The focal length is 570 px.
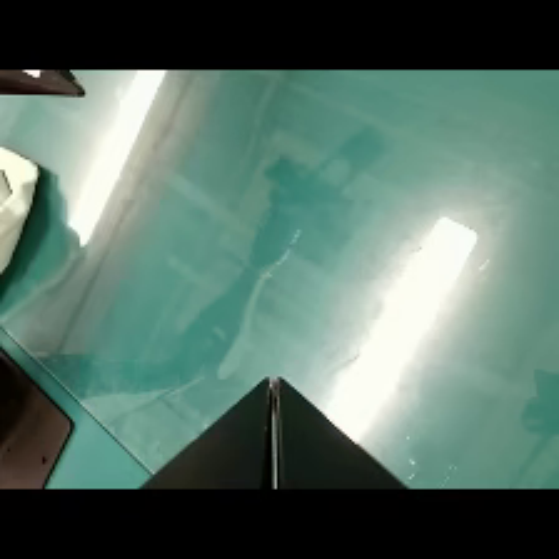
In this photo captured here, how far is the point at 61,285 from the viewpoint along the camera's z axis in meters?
0.62

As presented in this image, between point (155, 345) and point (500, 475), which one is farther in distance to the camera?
point (155, 345)

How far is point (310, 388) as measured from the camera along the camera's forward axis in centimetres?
45.2

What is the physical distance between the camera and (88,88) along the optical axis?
611 millimetres

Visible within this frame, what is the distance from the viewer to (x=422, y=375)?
1.336 feet

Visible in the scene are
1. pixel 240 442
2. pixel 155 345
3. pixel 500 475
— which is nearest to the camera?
pixel 240 442

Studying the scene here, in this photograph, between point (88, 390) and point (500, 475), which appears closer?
point (500, 475)

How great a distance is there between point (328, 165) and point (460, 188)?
0.10m

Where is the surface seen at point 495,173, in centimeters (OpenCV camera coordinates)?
(17.2, -9.3, 38.9)

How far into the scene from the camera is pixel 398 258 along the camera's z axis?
1.383 feet

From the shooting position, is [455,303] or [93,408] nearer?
[455,303]

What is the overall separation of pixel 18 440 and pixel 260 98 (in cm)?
44.0

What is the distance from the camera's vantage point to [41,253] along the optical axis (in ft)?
2.09

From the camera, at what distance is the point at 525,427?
37.2 cm

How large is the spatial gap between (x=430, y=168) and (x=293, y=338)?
0.538 ft

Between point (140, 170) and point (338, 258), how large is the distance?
0.23m

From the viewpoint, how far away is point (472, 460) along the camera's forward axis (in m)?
0.39

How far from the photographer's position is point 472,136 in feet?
1.31

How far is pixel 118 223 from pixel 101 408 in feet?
0.61

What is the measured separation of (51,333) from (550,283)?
47.9 cm

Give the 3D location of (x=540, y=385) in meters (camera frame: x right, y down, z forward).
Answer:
(0.191, 0.048, 0.368)

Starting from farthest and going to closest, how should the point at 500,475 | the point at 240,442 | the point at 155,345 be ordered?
the point at 155,345, the point at 500,475, the point at 240,442

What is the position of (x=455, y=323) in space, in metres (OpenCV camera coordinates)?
(0.148, 0.009, 0.397)
